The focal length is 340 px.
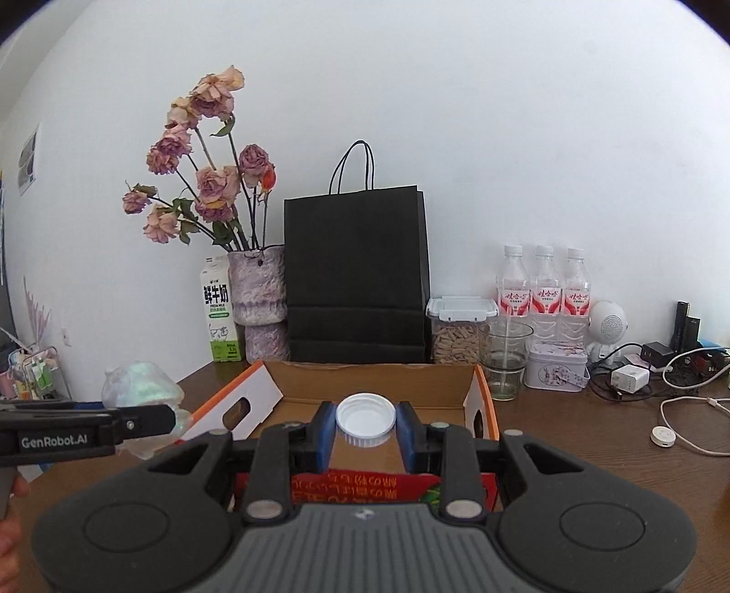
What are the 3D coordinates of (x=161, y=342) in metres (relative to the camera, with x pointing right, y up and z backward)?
(-0.634, -0.040, -0.914)

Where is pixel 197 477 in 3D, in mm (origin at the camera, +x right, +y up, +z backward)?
(-37, -33, -63)

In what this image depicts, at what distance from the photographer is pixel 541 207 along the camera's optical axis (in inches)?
21.44

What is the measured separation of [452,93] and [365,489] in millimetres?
667

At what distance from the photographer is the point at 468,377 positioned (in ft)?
1.496

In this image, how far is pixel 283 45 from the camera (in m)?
0.567

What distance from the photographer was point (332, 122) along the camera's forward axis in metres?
0.604

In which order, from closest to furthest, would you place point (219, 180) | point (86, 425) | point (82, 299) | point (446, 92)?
1. point (86, 425)
2. point (219, 180)
3. point (446, 92)
4. point (82, 299)

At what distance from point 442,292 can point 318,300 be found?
0.238 m

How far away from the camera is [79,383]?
3.987 ft

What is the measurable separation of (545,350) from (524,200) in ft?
0.910

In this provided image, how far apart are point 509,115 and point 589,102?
0.605 ft

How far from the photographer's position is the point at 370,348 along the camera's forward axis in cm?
59.6

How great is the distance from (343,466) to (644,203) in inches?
28.32

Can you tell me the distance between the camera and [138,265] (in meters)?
0.862

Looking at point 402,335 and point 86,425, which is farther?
point 402,335

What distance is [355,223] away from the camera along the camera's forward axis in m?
0.549

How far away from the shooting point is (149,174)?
0.763 meters

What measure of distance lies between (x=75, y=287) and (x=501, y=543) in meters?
1.589

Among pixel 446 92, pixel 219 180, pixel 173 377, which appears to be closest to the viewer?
pixel 219 180

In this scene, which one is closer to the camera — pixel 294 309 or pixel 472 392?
pixel 472 392

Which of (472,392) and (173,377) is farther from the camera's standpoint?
(173,377)

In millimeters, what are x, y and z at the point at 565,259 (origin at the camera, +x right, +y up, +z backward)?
(373, 130, -547)
